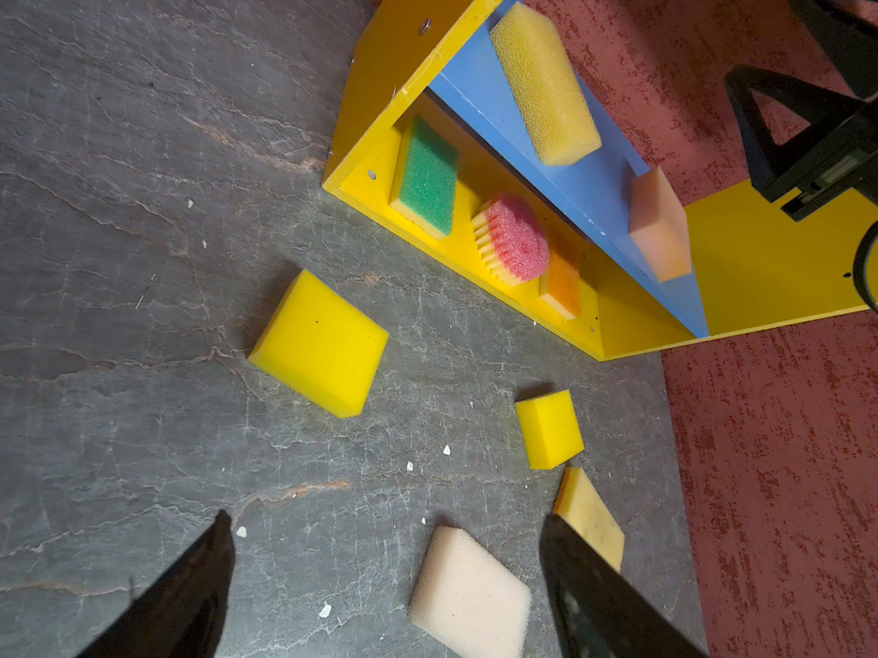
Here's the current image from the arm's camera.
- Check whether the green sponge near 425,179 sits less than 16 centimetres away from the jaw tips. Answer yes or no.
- no
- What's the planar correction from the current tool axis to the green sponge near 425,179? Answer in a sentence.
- To line the gripper up with the green sponge near 425,179 in its own frame, it should move 4.5 centimetres right and 4.3 centimetres up.
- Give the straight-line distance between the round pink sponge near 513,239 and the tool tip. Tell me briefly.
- Around 39.3 centimetres to the round pink sponge near 513,239.
